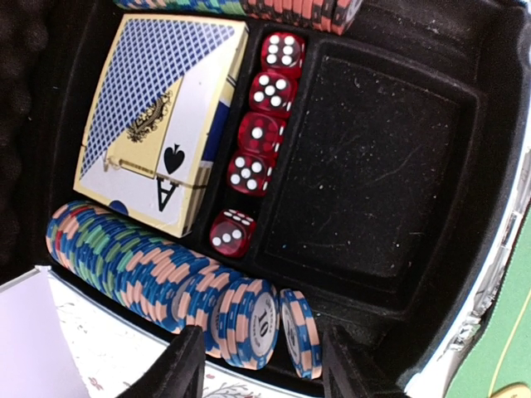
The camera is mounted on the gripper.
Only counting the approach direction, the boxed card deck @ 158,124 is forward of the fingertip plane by 4.6 centimeters.
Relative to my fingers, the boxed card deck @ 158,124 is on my left.
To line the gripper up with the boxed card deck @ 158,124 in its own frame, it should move 4.3 centimeters left and 6.7 centimeters up.
